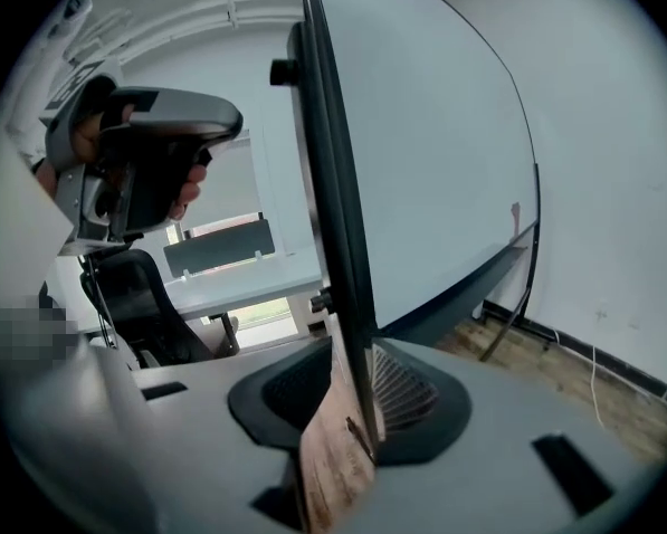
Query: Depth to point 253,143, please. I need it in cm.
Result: 104.0 cm
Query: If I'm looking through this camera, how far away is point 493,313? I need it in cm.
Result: 106.6 cm
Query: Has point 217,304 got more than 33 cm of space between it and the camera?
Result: Yes
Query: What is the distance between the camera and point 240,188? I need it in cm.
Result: 119.6 cm
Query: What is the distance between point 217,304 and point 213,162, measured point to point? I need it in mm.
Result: 1209 mm
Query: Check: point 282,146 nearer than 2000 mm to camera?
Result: Yes
